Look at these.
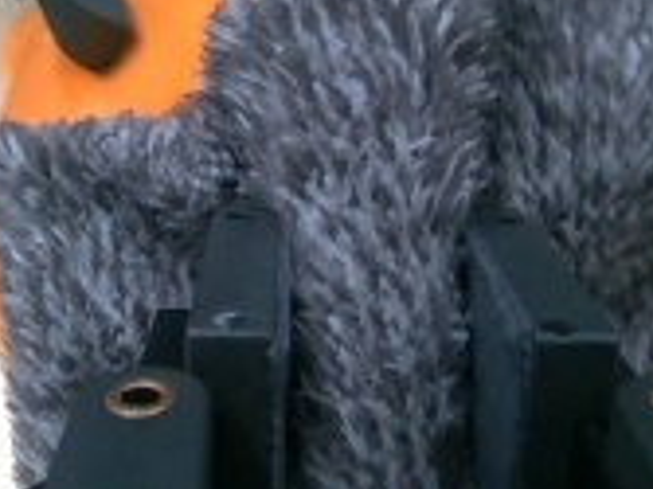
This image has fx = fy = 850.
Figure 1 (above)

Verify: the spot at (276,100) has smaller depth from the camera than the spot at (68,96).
yes
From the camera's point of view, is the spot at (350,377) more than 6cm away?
yes
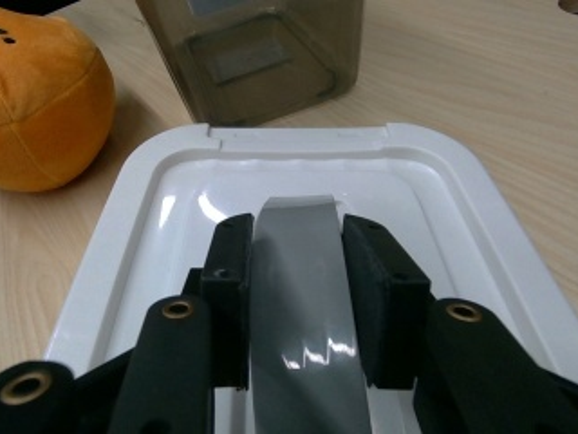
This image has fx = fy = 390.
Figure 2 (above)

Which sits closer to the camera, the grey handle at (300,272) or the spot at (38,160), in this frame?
grey handle at (300,272)
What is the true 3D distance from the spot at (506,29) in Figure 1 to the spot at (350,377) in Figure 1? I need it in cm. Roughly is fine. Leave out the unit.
4
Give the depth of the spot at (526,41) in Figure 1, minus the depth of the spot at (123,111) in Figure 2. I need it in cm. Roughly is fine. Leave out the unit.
-24
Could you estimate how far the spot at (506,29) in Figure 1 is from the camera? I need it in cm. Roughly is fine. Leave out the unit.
9
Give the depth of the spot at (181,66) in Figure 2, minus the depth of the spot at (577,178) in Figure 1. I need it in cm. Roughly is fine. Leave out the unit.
14
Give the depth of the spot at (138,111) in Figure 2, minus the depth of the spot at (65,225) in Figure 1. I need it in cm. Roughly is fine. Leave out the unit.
23
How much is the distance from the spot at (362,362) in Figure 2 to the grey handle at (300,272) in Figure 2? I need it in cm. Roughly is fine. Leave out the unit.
2
